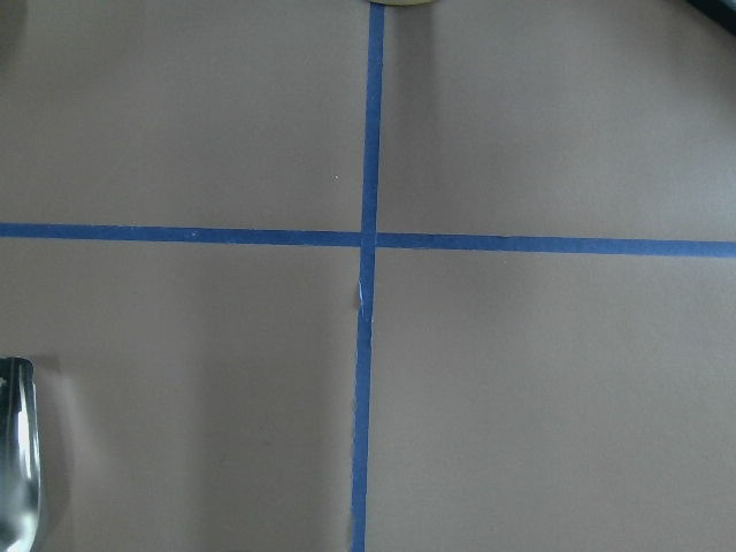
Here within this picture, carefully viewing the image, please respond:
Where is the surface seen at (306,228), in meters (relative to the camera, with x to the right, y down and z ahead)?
(-0.042, -0.031, 0.356)

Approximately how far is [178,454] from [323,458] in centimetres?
9.8

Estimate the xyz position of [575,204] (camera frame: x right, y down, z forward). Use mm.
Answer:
(135, -46, 347)

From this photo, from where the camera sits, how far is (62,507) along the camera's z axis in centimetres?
36.4

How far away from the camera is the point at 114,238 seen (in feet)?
1.189

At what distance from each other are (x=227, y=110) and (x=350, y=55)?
91 mm

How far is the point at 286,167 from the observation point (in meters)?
0.357

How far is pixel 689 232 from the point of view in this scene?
0.344 m

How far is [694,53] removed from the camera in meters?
0.344

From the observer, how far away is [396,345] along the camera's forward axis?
352mm

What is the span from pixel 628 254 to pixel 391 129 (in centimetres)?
17.5

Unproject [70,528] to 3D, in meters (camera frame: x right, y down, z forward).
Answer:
(-0.205, 0.174, 0.363)

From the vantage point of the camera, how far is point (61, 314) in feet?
1.196

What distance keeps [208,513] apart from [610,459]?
0.876 feet

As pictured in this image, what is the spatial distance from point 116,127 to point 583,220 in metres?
0.320

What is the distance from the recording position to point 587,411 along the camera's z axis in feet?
1.132

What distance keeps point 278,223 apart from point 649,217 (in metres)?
0.243

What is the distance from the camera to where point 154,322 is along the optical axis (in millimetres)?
361
